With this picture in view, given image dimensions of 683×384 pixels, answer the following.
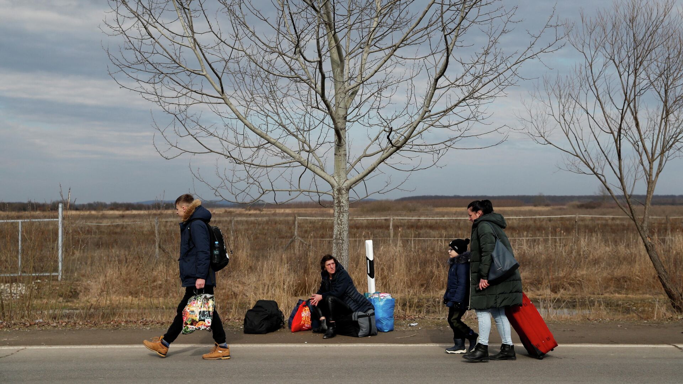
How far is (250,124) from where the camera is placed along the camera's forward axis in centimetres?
894

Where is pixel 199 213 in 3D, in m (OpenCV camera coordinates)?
(-1.60, 0.24, 6.59)

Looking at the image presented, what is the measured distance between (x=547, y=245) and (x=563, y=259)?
6.70 ft

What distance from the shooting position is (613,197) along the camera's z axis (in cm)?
1054

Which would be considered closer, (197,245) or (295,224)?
(197,245)

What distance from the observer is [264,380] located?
18.9ft

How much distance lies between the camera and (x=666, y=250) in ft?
46.4

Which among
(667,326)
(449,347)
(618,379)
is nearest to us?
(618,379)

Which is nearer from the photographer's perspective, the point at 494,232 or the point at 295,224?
the point at 494,232

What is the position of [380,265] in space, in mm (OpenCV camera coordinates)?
(858, 1603, 12773)

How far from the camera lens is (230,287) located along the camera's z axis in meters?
12.2

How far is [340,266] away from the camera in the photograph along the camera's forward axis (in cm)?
830

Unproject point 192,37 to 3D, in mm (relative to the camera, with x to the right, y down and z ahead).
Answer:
(-2234, -2320, 8805)

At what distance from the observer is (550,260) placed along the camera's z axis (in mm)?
15594

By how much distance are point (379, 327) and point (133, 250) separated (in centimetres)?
760

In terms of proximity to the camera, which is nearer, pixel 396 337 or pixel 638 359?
pixel 638 359

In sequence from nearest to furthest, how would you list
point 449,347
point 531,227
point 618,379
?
point 618,379, point 449,347, point 531,227

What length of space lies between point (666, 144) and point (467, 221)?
111 feet

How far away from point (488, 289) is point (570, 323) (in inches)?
135

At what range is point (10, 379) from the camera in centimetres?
578

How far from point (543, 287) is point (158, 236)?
961 cm

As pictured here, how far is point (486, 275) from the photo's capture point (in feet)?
20.7

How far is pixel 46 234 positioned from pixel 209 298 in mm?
4469
